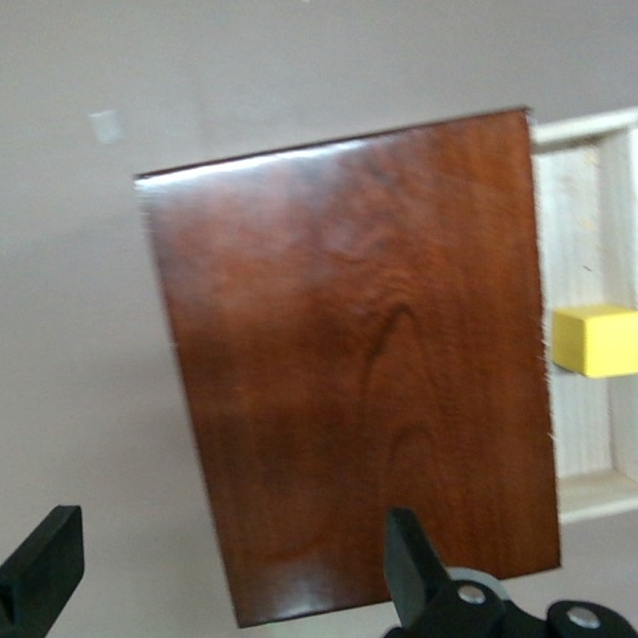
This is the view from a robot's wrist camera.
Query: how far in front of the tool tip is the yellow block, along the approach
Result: Approximately 0.243 m.
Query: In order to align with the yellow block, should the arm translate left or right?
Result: Right.
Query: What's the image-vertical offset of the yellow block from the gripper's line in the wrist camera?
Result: Up: 0.029 m.
